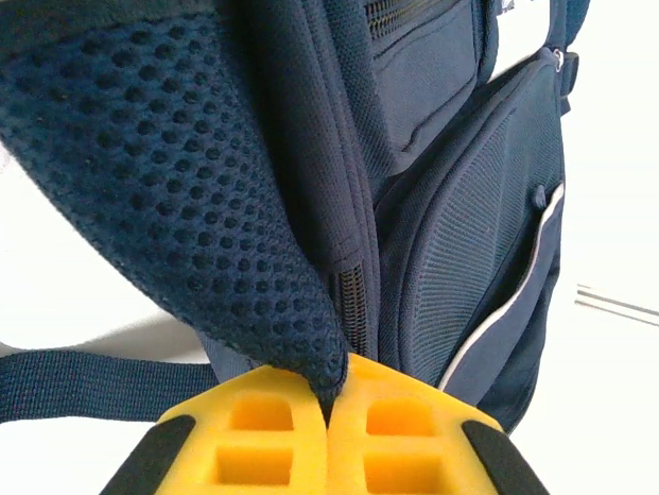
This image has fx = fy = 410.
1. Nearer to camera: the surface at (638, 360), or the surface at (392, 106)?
The surface at (392, 106).
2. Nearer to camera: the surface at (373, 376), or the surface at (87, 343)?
The surface at (373, 376).
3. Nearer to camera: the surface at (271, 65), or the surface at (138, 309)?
The surface at (271, 65).
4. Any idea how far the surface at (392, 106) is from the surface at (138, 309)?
About 12.5 cm.
